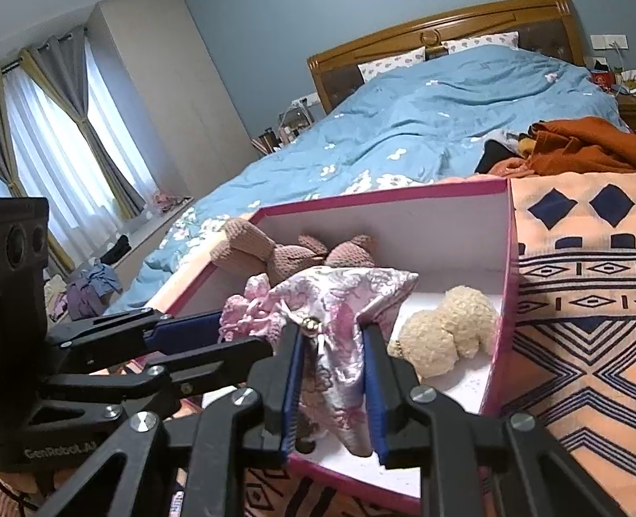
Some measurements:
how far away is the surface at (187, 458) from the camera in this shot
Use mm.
About 67 mm from the camera.
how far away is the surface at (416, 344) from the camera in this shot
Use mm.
About 236 mm from the camera.
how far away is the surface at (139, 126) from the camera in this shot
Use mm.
About 2114 mm from the camera.
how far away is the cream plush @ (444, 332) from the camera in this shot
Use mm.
About 235 mm from the camera.
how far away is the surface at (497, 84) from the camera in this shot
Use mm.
About 1146 mm from the camera.
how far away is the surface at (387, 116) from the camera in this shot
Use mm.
About 1245 mm from the camera.
